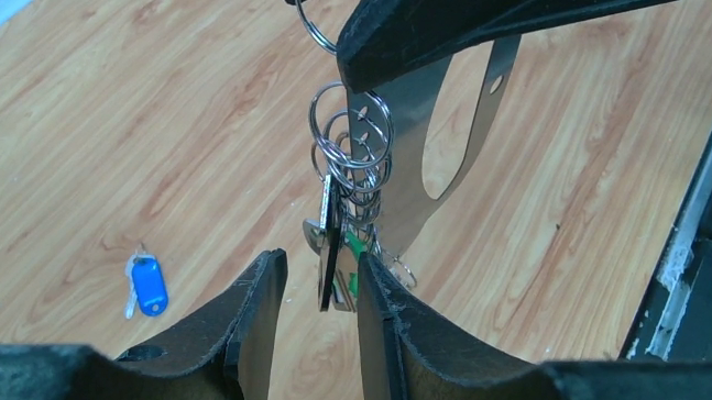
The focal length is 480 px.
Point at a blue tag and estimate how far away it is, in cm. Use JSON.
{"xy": [145, 270], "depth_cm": 37.5}
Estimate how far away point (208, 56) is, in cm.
49.2
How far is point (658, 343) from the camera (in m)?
0.313
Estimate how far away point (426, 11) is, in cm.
8.2
